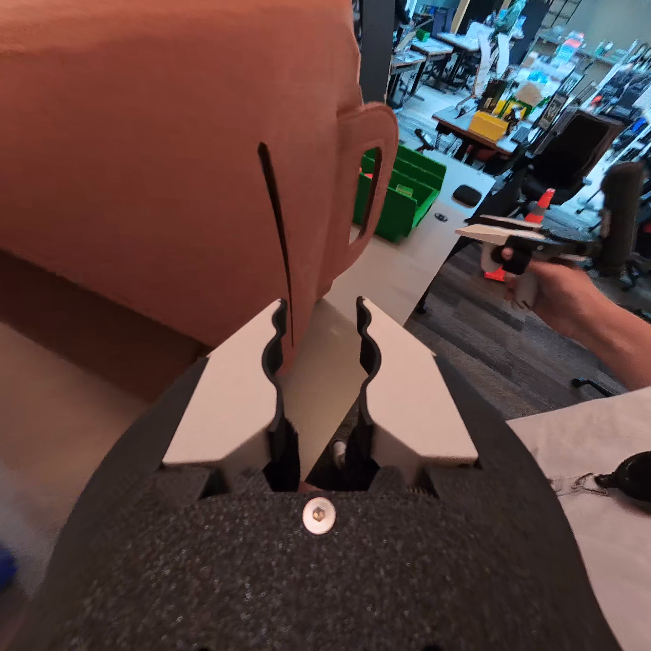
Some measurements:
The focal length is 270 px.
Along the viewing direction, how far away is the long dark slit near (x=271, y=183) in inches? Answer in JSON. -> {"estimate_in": 6.7}
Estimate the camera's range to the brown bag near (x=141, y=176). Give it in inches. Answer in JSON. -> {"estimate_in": 5.3}
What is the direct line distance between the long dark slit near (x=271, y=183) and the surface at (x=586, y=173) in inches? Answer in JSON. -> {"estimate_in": 147.7}
